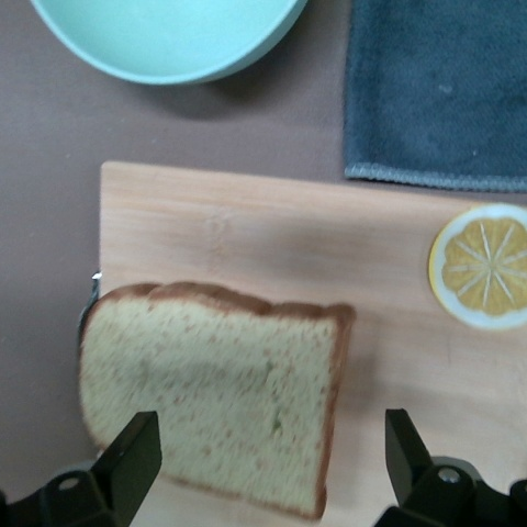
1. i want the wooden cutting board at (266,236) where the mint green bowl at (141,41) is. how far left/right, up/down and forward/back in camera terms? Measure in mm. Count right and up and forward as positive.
-59, 93, -15
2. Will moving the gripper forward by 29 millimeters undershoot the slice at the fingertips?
Yes.
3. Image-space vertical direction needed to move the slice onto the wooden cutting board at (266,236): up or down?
up
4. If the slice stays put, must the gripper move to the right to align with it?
No.
